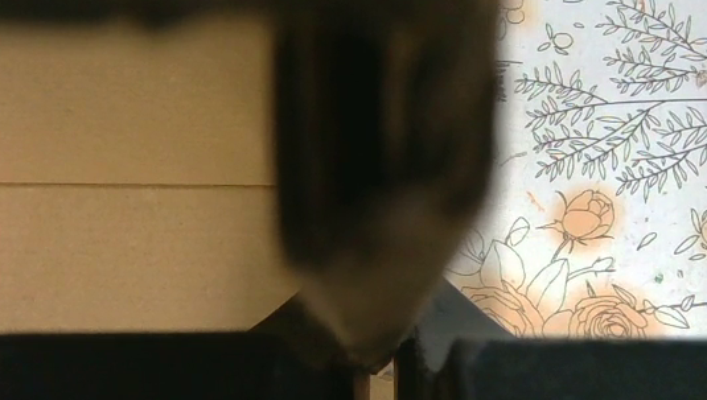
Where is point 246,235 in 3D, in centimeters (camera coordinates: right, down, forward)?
(-3.6, 1.2, 19.7)

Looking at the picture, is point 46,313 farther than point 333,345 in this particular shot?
Yes

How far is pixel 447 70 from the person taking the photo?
7.91 inches

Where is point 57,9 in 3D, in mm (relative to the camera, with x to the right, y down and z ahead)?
(-108, -70, 210)

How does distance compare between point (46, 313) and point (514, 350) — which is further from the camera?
point (46, 313)

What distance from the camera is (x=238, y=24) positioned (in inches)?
8.12

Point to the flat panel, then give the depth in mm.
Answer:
[48,164], 204 mm

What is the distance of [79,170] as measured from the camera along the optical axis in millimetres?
203

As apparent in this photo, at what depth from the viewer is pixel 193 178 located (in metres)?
0.200

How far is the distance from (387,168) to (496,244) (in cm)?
4.6

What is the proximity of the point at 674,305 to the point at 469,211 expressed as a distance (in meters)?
0.076

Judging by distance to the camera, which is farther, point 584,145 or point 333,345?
point 584,145

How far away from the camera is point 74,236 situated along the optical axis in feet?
0.662

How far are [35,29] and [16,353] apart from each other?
21.1 cm

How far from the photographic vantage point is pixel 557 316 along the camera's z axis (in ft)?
0.626

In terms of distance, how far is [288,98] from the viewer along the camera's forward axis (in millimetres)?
202

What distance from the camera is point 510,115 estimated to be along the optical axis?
201 mm

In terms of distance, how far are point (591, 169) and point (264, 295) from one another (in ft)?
0.396
